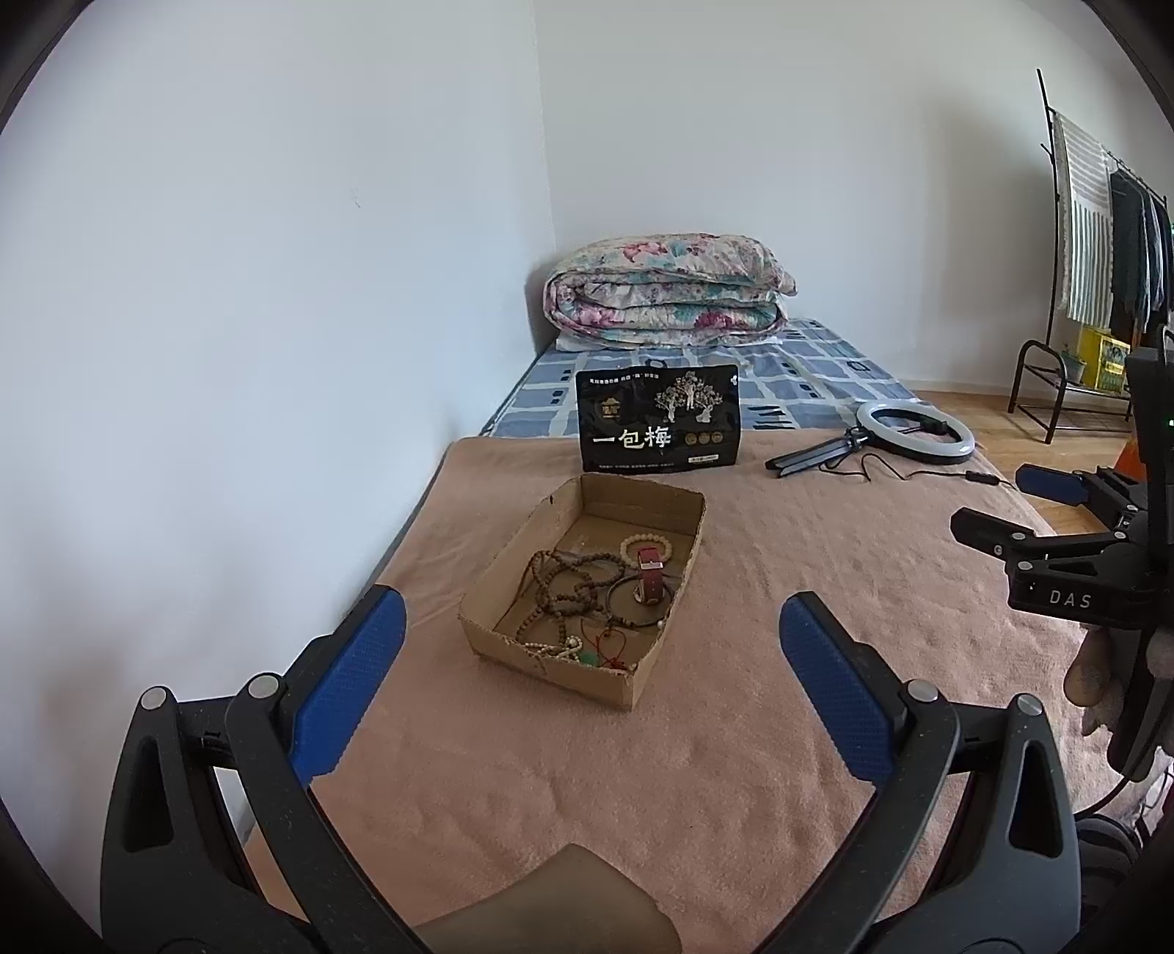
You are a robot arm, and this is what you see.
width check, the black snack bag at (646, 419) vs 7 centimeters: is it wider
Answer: Yep
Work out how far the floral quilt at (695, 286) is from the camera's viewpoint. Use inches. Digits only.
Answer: 47.3
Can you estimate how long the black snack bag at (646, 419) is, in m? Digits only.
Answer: 0.234
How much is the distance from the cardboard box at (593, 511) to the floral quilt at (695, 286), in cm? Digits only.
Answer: 89.5
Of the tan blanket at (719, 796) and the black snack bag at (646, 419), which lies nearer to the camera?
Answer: tan blanket
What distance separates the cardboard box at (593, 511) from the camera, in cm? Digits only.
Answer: 57.5
